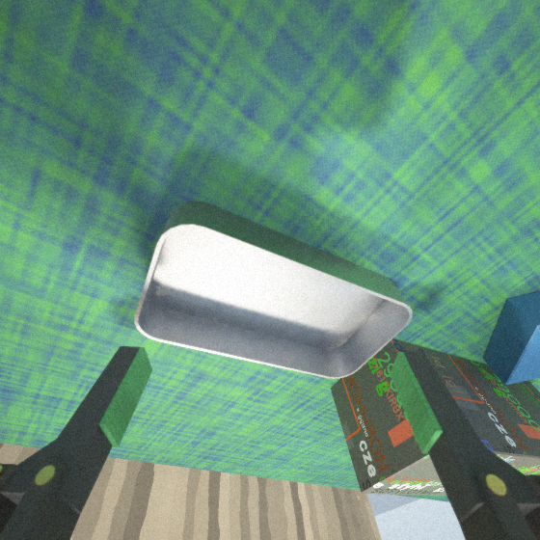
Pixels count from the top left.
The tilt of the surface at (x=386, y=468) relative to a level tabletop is 90°.
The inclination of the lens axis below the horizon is 53°.
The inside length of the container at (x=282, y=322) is 13.1 cm.
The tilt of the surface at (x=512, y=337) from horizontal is 90°.
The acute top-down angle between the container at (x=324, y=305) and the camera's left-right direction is 27°.
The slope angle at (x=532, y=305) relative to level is 90°.
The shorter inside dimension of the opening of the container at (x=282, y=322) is 6.7 cm.
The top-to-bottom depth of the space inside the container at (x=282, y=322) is 2.2 cm.
